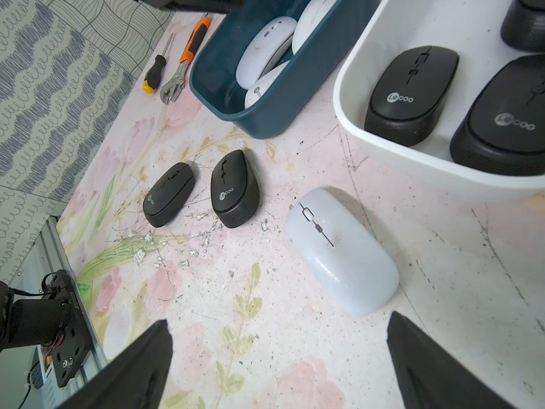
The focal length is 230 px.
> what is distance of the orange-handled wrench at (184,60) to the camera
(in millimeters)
449 mm, roughly.
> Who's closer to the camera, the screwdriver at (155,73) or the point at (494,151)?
Closer: the point at (494,151)
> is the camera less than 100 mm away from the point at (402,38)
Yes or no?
no
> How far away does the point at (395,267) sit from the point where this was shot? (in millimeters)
174 mm, roughly.
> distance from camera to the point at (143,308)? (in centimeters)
Close to 32.3 cm.
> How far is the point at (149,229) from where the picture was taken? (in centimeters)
That's 36.8 cm.
